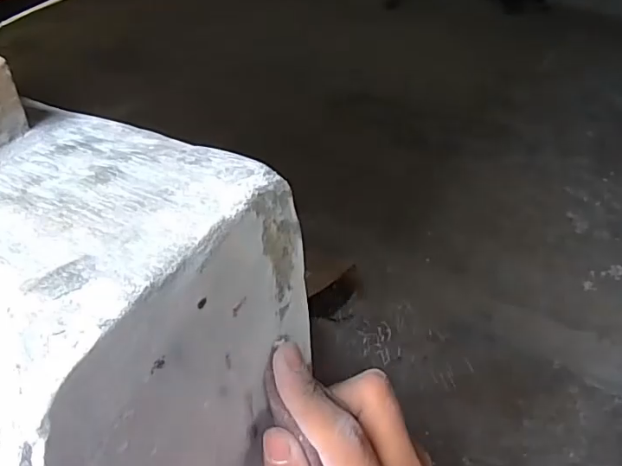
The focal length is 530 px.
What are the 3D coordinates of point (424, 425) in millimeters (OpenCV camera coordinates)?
(367, 601, 1571)

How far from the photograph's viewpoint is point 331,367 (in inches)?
67.92

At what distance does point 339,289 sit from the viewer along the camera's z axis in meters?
1.971

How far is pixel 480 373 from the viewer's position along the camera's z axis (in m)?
1.668

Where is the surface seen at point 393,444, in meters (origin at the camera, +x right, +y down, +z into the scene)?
(0.037, 0.090, 0.214)

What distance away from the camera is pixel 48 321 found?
5.14 inches

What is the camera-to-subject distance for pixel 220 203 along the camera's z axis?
0.538 ft

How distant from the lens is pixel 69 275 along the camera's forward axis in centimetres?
13.9

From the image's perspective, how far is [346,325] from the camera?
1.849m

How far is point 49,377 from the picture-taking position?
0.125m

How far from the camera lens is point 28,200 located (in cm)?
17.0
